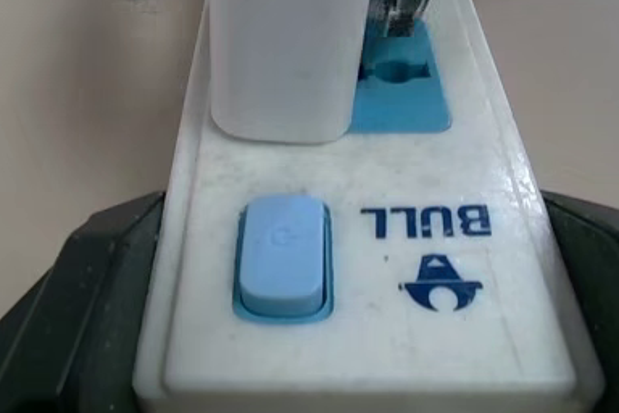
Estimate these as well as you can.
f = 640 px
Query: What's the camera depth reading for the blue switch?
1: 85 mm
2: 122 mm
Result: 1
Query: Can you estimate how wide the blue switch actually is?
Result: 13 mm
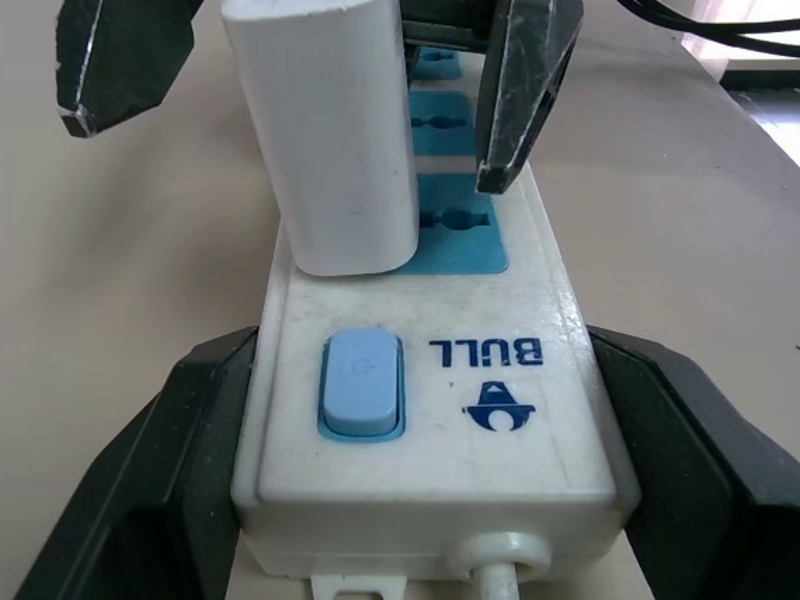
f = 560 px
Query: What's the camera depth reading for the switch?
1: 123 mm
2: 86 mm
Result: 2
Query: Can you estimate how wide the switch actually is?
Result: 13 mm
